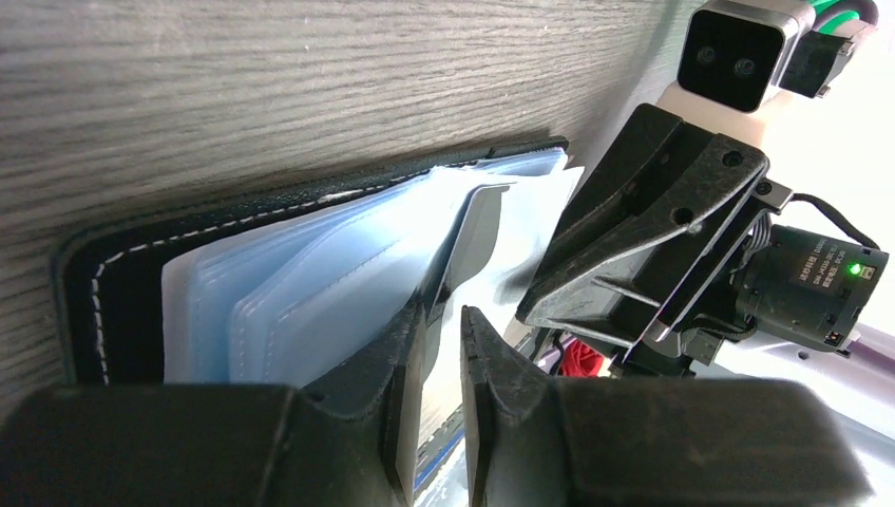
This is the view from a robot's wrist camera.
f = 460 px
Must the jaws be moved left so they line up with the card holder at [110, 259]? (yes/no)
Yes.
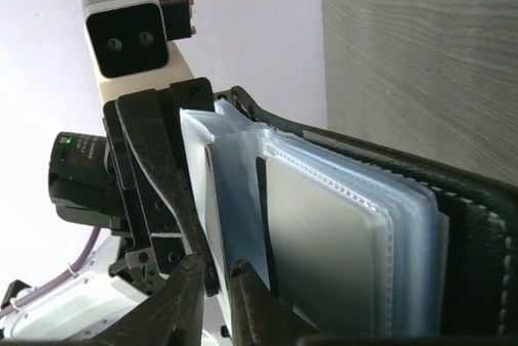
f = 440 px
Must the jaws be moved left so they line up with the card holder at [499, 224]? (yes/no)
No.
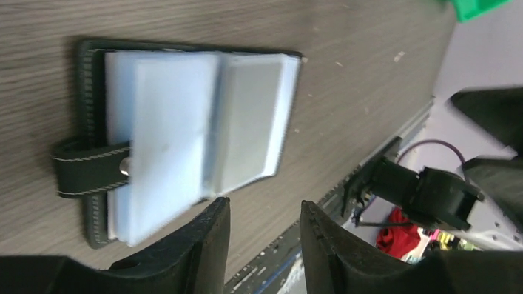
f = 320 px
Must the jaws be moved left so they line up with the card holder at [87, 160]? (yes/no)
Yes.
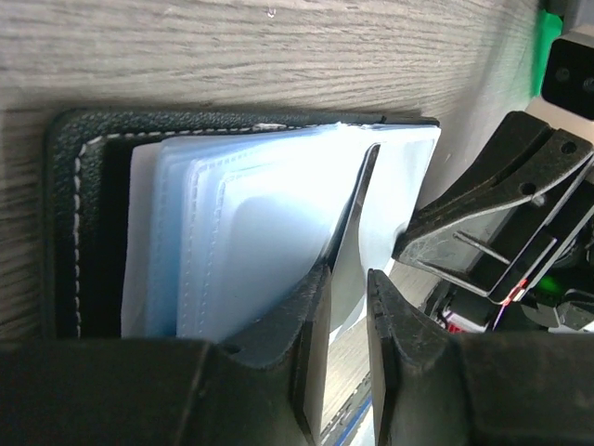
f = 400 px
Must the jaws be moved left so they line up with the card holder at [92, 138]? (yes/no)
Yes.
